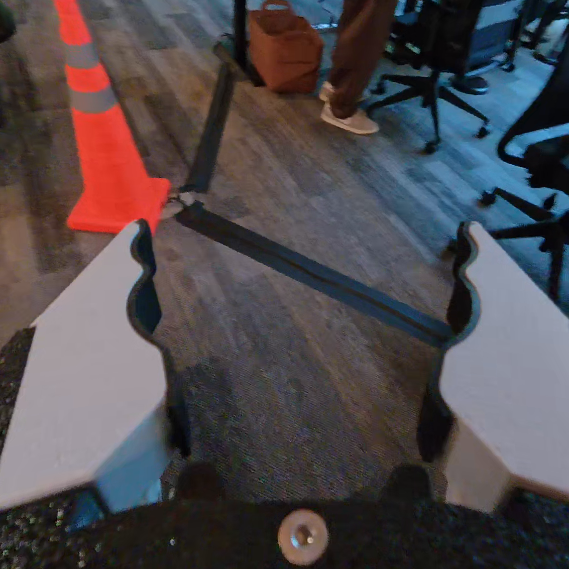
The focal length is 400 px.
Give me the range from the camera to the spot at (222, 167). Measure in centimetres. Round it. Looks like 176 cm.
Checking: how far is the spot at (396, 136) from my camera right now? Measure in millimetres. It's 2014 mm away.
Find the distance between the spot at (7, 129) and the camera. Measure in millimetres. Somewhere near 1797 mm.
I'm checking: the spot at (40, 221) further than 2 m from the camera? No.
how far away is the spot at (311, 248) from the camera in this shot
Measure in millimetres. 1503 mm.
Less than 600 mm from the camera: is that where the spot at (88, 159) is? No.
